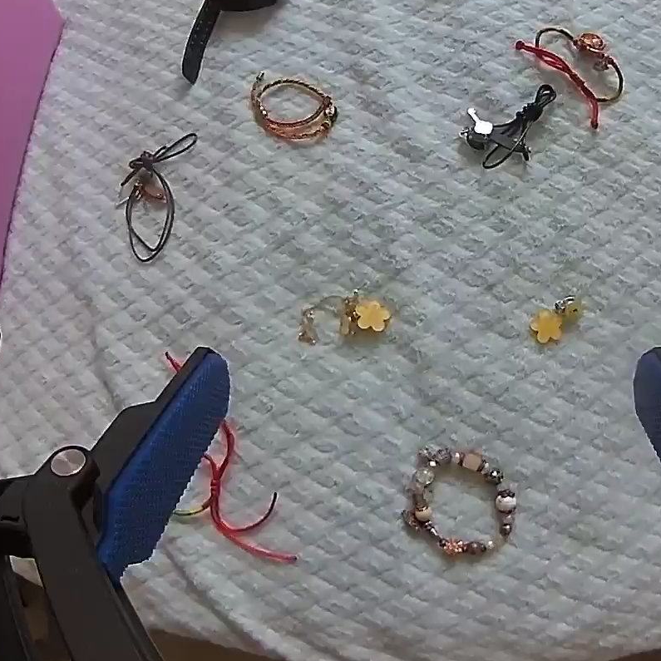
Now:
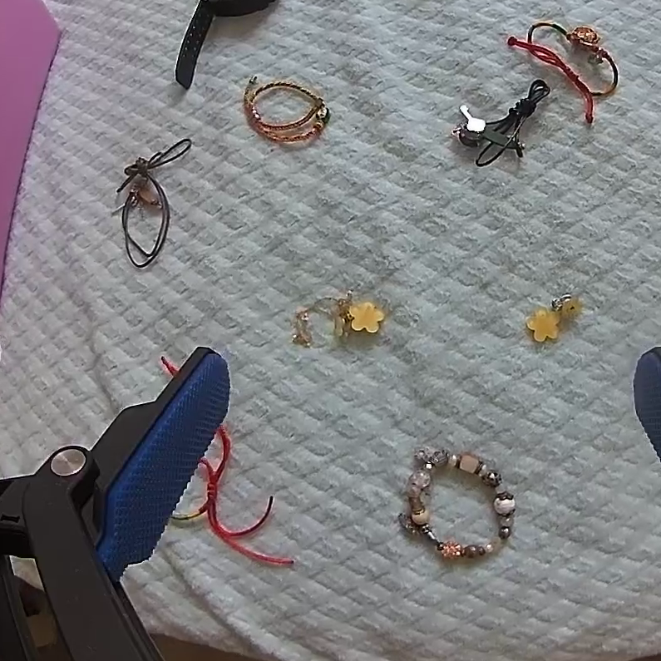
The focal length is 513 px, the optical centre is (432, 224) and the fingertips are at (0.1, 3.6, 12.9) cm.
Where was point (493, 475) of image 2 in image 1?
[495, 473]
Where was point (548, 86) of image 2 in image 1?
[554, 91]
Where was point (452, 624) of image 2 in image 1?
[453, 619]
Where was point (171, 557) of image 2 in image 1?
[173, 553]
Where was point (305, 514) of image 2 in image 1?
[309, 510]
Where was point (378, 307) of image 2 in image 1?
[384, 306]
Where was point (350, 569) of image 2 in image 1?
[353, 566]
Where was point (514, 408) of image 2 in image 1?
[517, 408]
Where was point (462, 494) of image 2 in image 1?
[465, 491]
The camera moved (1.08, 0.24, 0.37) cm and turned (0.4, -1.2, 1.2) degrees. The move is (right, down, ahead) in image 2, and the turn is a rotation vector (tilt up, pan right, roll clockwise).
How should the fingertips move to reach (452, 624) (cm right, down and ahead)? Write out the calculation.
In image 1: (453, 619)
Lens distortion: too large to triangulate
Estimated depth ≈ 23.7 cm
Right of the camera ≈ 1.2 cm
Down from the camera ≈ 23.9 cm
Offset = (right, down, depth) - fingertips = (1.2, 23.9, 23.7) - (0.1, 3.6, 12.9) = (1.1, 20.3, 10.8) cm
Between the fingers? no
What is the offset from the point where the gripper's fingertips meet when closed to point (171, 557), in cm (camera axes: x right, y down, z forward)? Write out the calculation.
In image 1: (173, 553)
Lens distortion: too large to triangulate
Estimated depth ≈ 24.4 cm
Right of the camera ≈ -16.6 cm
Down from the camera ≈ 21.3 cm
Offset = (right, down, depth) - fingertips = (-16.6, 21.3, 24.4) - (0.1, 3.6, 12.9) = (-16.7, 17.7, 11.5) cm
Between the fingers? no
